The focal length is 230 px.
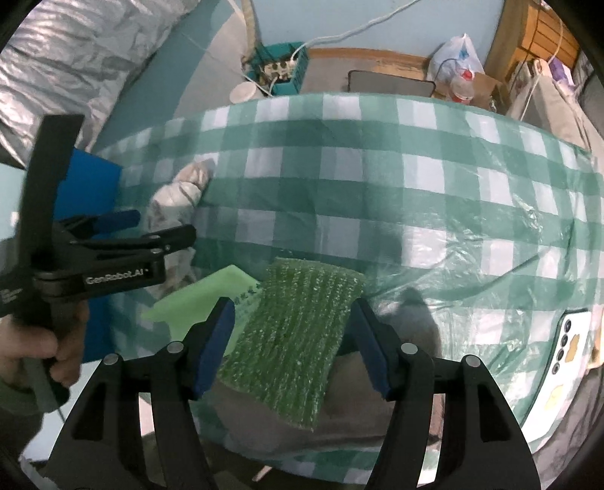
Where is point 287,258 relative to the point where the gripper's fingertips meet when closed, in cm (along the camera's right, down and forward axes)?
(-0.5, -2.5, 5.2)

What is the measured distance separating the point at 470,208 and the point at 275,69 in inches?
46.08

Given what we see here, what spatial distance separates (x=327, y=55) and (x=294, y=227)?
124.9 cm

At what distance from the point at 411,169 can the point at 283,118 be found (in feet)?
0.405

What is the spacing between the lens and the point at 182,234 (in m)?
0.163

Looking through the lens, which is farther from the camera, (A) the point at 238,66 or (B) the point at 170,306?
(A) the point at 238,66

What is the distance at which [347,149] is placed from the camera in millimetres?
176

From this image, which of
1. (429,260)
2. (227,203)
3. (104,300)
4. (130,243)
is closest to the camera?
(130,243)

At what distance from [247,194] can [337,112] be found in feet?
0.360

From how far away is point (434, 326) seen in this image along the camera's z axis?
14.3 cm

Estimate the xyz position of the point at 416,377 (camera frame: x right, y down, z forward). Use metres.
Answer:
(0.040, 0.043, 0.058)

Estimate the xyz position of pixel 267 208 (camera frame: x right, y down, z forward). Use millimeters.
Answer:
(-21, -30, 192)

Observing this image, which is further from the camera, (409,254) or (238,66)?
(238,66)

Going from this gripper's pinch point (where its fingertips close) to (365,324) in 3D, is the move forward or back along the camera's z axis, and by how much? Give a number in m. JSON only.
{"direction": "back", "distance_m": 0.036}

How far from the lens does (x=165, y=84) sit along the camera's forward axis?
1.828 feet

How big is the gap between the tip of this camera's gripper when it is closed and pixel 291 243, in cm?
6.5

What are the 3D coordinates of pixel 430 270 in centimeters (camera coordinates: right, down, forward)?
(10.1, 2.0, 14.9)

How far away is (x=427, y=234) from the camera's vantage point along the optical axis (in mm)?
152

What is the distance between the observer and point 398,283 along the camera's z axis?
0.510 feet

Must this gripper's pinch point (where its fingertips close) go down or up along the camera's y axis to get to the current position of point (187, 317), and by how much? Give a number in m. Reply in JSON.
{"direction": "down", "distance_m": 0.034}

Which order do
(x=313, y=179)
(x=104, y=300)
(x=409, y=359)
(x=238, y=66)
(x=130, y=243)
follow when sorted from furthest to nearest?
(x=238, y=66) > (x=104, y=300) > (x=313, y=179) > (x=130, y=243) > (x=409, y=359)

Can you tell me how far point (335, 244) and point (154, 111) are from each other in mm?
755

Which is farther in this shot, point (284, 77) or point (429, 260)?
point (284, 77)

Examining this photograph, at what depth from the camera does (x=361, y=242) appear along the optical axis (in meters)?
0.167

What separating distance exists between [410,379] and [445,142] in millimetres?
181

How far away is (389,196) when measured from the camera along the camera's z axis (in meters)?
0.163

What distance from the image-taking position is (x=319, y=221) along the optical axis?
17.8 cm
